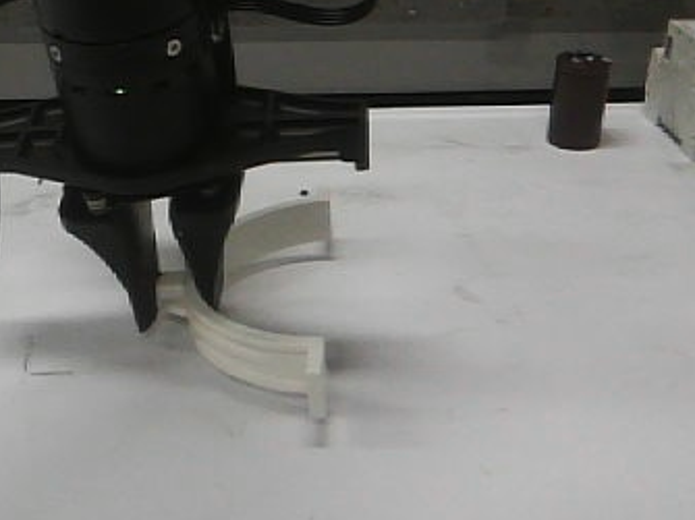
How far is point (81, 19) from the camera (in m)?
0.319
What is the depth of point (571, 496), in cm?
33.8
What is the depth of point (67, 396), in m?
0.389
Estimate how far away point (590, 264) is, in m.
0.478
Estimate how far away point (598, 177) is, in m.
0.564
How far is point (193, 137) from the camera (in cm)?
35.3
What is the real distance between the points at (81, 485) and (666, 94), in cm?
42.9
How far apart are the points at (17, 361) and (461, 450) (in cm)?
17.7
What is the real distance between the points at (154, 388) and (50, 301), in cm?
8.3
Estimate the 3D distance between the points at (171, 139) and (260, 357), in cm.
8.8
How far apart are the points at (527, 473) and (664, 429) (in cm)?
5.9
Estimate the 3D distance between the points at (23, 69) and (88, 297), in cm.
24.6
